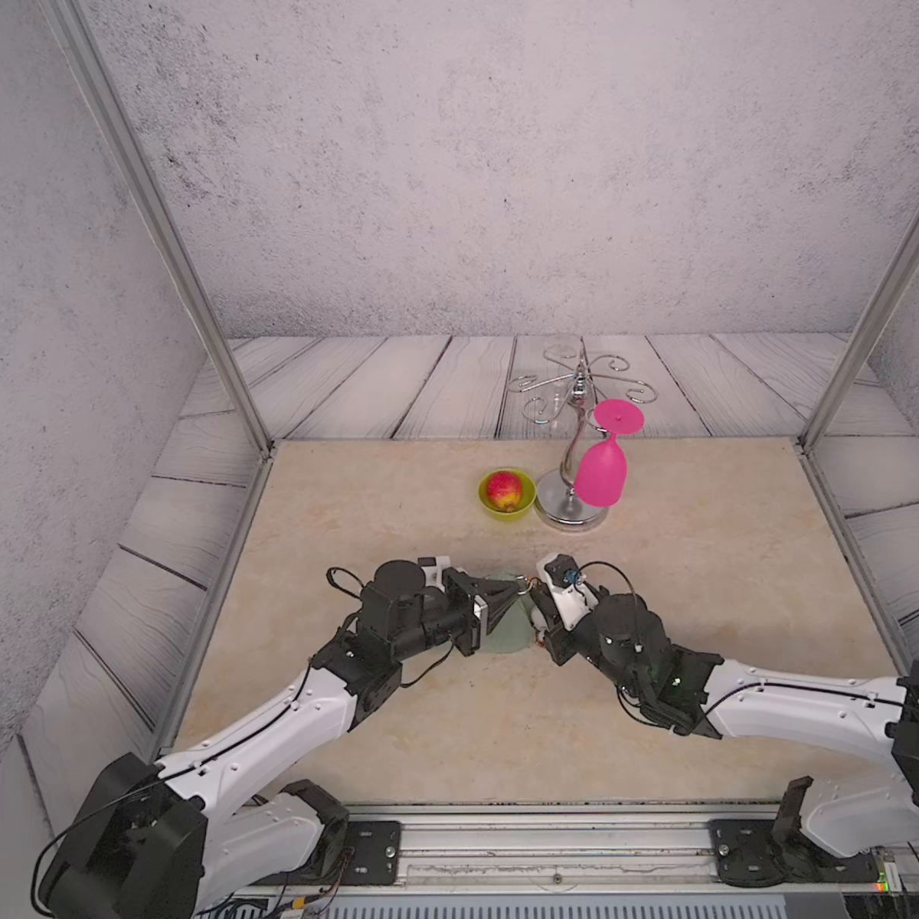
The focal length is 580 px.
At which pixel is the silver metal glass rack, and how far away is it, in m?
(578, 376), 0.906 m
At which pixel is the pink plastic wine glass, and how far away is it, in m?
(602, 469), 0.911 m
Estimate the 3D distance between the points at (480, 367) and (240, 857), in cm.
85.1
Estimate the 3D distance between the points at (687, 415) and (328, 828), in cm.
98.3
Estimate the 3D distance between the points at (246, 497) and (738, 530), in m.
0.99
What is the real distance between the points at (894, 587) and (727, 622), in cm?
32.5
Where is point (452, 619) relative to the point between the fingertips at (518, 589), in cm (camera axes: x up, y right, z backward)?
-2.1, -8.2, 8.1
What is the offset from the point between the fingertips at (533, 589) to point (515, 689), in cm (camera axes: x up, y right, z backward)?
-17.0, -2.4, -8.6
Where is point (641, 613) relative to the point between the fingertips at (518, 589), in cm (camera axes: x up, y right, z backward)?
0.5, 12.6, 16.6
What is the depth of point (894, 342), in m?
1.01
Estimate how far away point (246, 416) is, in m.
1.19
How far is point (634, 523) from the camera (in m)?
1.10
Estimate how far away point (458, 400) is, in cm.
119.2
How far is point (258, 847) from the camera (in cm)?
54.3
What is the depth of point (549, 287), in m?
1.01
